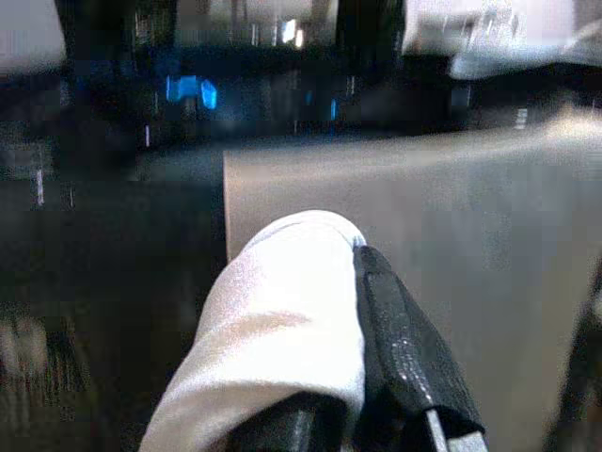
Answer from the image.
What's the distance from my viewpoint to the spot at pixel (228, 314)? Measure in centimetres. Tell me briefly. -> Its depth is about 6.5 centimeters.
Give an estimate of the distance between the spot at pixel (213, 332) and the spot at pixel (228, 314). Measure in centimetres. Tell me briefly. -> Close to 0.4 centimeters.
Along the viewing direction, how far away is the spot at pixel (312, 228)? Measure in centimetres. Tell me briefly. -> The depth is 8.9 centimeters.
